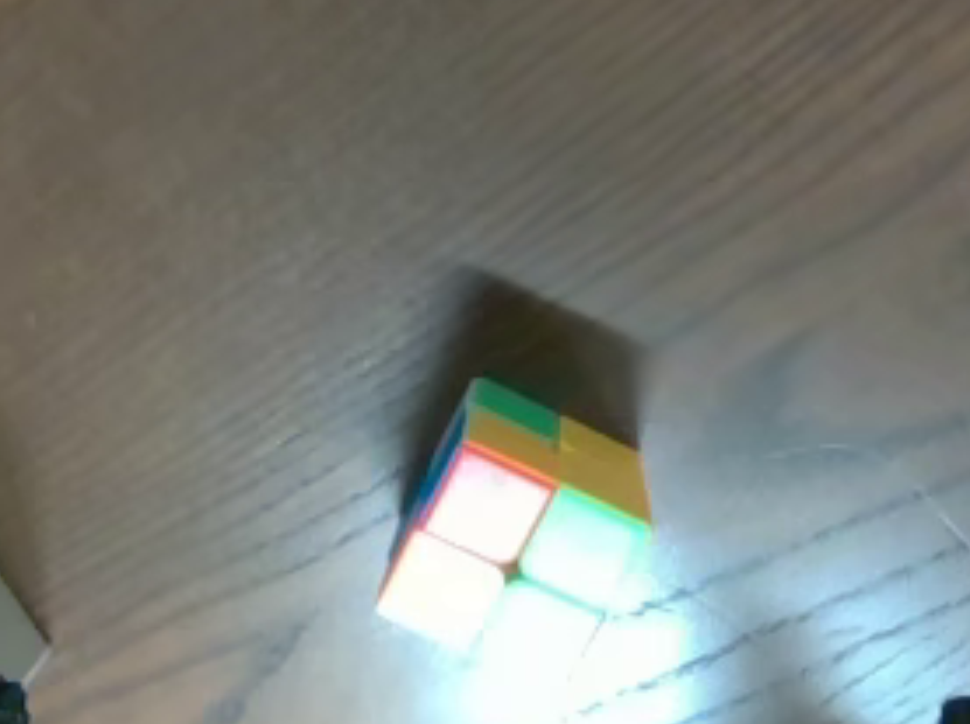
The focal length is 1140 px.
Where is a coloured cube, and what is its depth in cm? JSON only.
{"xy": [534, 508], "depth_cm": 26.2}
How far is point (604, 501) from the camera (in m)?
0.27
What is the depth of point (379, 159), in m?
0.29
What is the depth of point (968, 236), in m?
0.29
